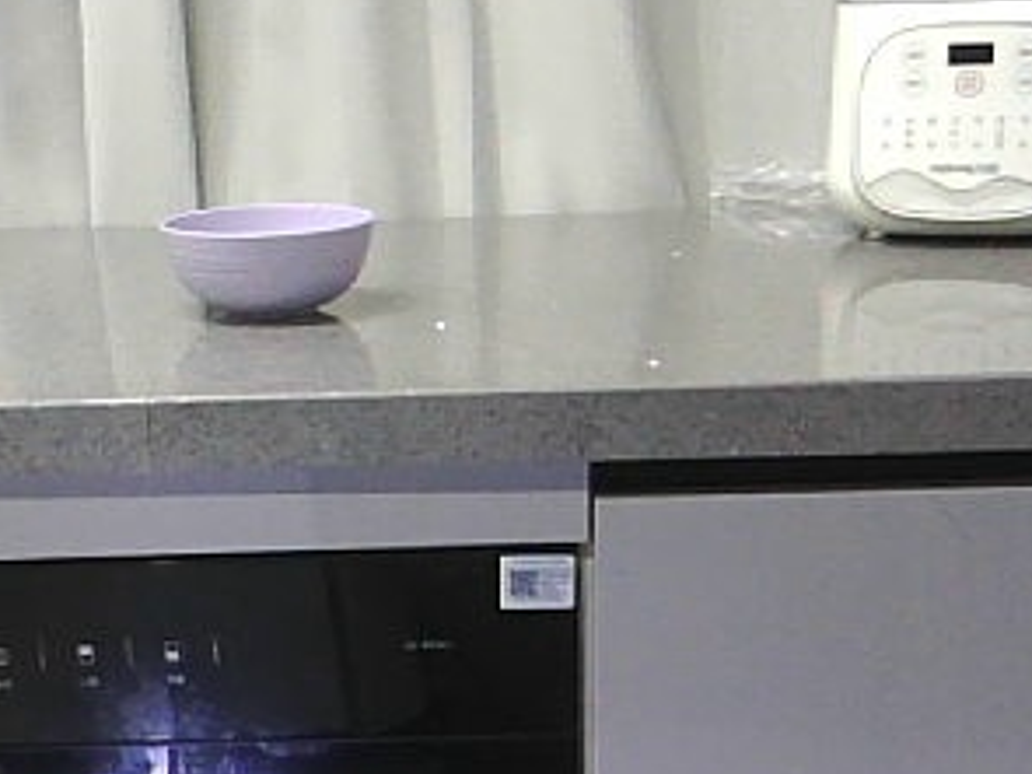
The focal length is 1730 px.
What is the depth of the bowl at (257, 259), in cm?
102.5
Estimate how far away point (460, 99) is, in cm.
145.1
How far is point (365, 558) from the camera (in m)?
0.912
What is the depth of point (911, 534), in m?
0.894
